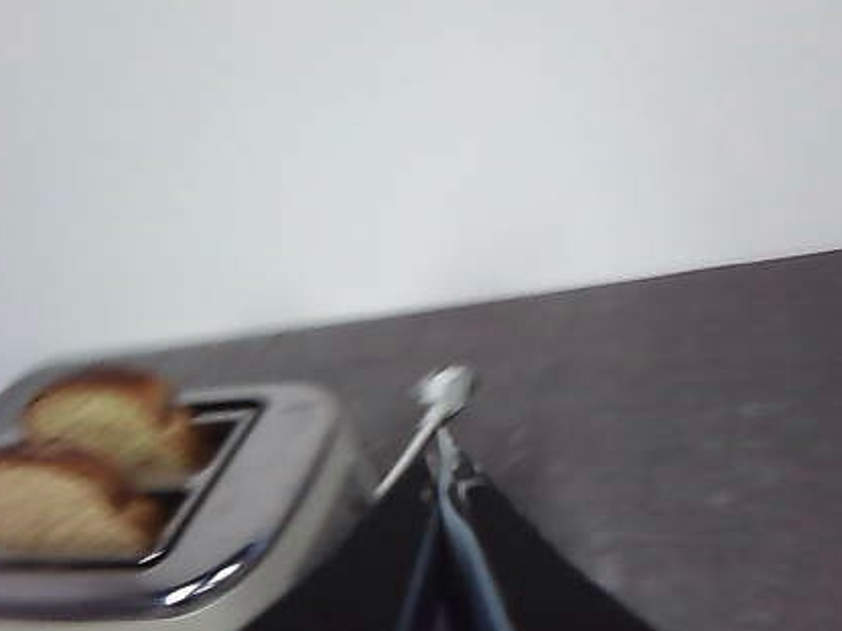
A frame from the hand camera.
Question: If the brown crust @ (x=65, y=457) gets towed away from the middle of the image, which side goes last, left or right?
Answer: Right

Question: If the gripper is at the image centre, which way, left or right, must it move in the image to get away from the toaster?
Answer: Right

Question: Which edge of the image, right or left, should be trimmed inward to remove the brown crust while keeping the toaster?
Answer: Left

